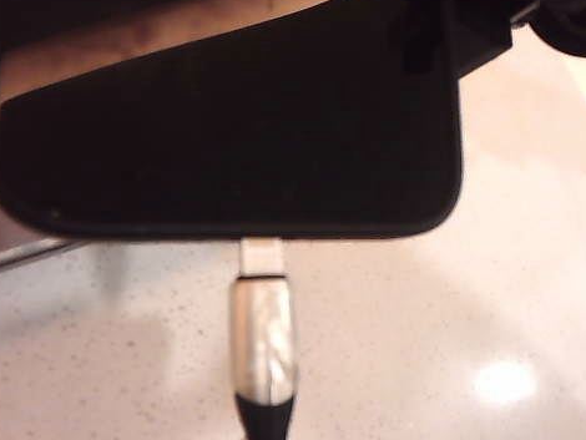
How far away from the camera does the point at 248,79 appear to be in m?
0.090

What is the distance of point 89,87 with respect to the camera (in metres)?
0.083

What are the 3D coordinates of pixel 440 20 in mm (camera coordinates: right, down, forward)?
(28, -38, 107)

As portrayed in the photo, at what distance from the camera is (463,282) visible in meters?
0.280

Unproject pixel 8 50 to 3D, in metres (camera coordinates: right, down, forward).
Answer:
(-0.037, -0.022, 0.078)

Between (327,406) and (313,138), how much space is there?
0.138 metres

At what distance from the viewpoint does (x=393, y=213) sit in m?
0.094

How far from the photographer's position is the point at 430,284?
265 mm

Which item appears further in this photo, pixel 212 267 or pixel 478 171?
pixel 478 171

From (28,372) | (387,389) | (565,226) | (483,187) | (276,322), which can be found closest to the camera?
(276,322)

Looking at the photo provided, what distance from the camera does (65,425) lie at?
0.512 ft

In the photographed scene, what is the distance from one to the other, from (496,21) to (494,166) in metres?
0.224

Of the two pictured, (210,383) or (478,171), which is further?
(478,171)

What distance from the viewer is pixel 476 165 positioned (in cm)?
33.9

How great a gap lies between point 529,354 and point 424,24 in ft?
0.755

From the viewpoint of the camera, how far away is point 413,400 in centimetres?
22.7

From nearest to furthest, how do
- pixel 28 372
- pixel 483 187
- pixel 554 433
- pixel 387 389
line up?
pixel 28 372, pixel 387 389, pixel 554 433, pixel 483 187

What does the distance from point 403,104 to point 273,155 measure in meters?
0.026

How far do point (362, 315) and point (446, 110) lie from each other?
5.69 inches

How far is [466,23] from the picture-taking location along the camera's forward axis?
0.435ft

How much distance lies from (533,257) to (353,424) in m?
0.179

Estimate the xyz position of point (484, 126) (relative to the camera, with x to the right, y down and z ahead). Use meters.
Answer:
(0.125, -0.061, 0.366)

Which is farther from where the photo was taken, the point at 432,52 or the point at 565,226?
the point at 565,226
